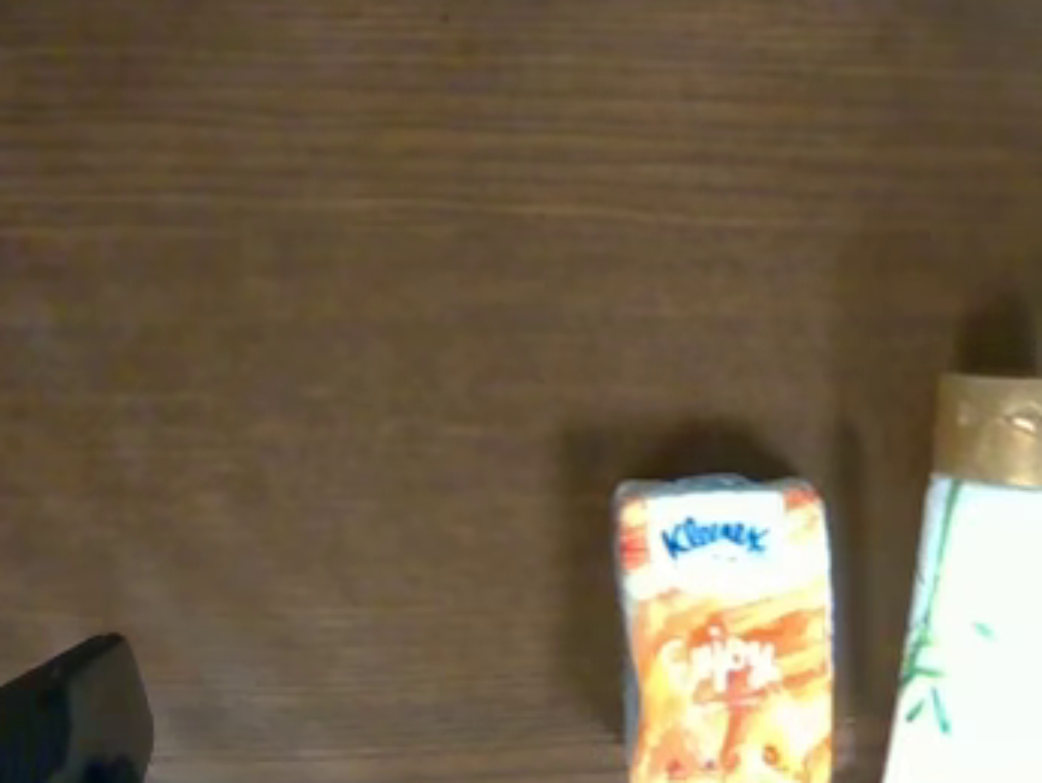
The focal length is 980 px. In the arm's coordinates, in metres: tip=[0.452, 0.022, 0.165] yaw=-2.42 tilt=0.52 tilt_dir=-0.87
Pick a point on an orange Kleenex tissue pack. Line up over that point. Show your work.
Orange Kleenex tissue pack: pixel (724, 534)
Where the gripper would land: (623, 515)
Gap right in the image ≈ 0.025 m
Gap up in the image ≈ -0.005 m
Image right, in the arm's axes = (cos(yaw), sin(yaw)) = (cos(-2.42), sin(-2.42)) = (-0.751, -0.661)
Image up, in the arm's axes = (-sin(yaw), cos(yaw)) = (0.661, -0.751)
Move = gap right × image right + gap up × image up = 0.025 × (-0.751, -0.661) + (-0.005) × (0.661, -0.751) = (-0.022, -0.013) m
Target = tip + move = (0.452, 0.022) + (-0.022, -0.013) = (0.430, 0.009) m
Distance to move = √((-0.022)² + (-0.013)²) = 0.026 m
Lined up already (within 0.02 m)? 0.026 ≥ 0.02, so no
